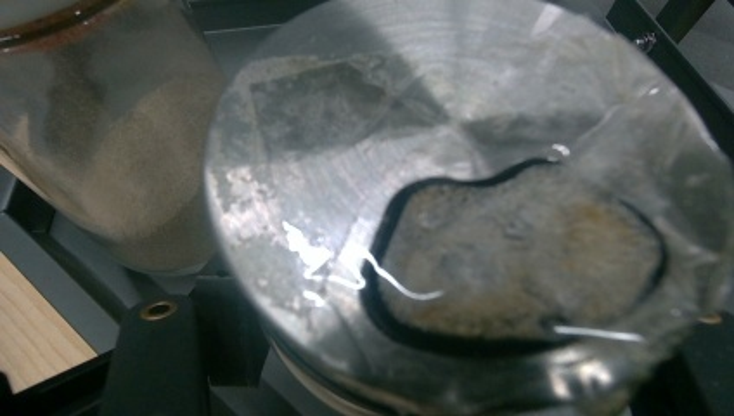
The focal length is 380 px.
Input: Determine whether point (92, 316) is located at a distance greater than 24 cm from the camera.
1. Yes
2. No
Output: 2.
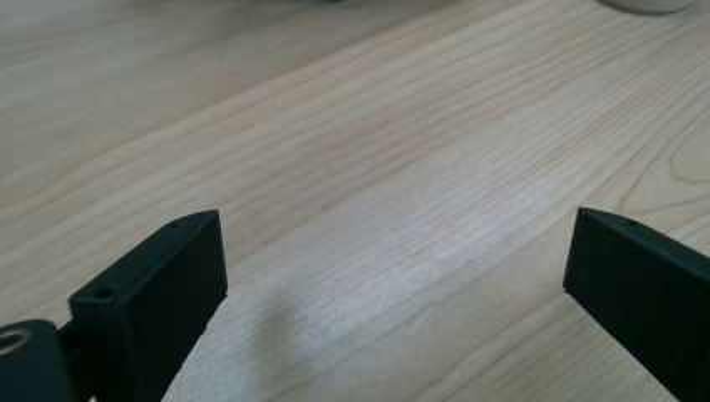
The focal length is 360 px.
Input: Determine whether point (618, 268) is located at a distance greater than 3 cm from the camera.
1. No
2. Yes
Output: 2.
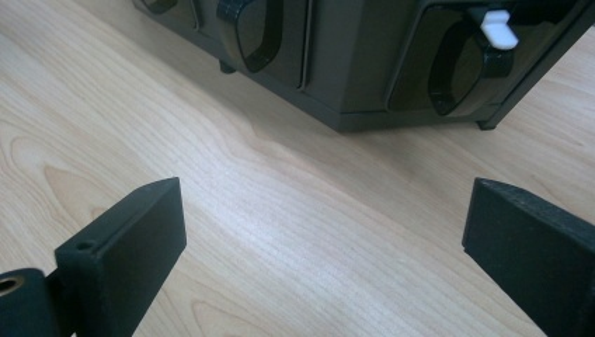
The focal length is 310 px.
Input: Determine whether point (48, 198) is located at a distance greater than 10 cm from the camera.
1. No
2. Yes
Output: 2.
